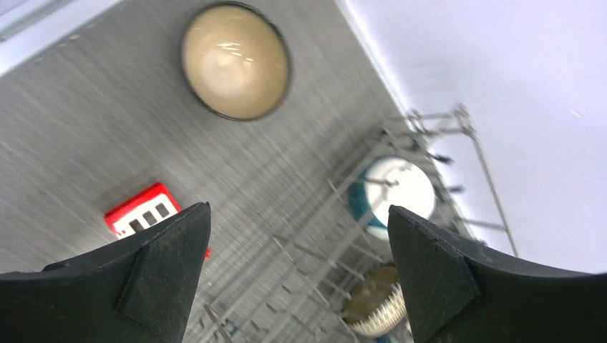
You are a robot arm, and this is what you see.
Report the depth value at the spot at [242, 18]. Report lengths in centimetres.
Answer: 32.7 cm
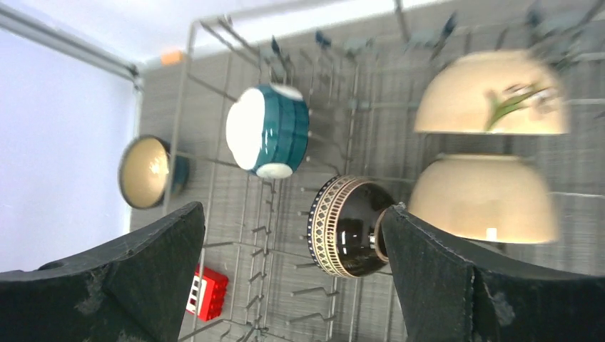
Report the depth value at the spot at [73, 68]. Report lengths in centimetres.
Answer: 58.8 cm
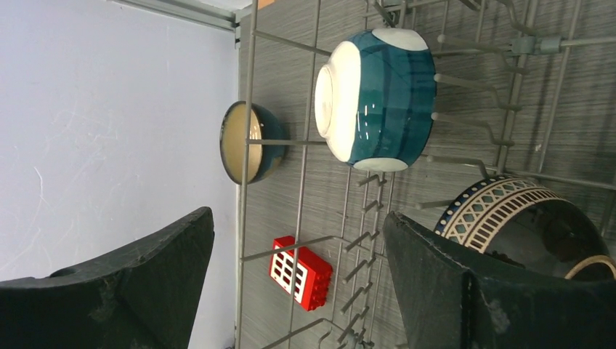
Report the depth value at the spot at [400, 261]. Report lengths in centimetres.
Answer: 12.3 cm
